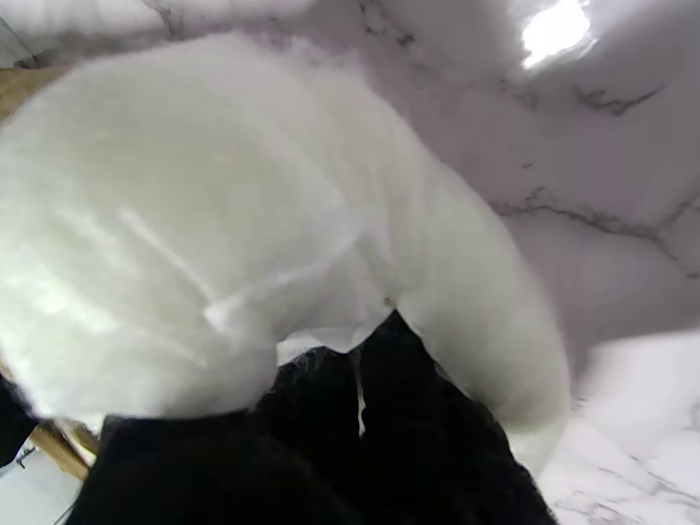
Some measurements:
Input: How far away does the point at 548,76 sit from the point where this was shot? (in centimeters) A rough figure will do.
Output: Looks like 10 cm.
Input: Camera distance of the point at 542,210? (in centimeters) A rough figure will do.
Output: 12 cm, roughly.
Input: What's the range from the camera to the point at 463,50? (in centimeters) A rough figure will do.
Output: Roughly 11 cm from the viewpoint.
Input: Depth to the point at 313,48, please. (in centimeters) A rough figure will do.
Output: Roughly 13 cm from the viewpoint.
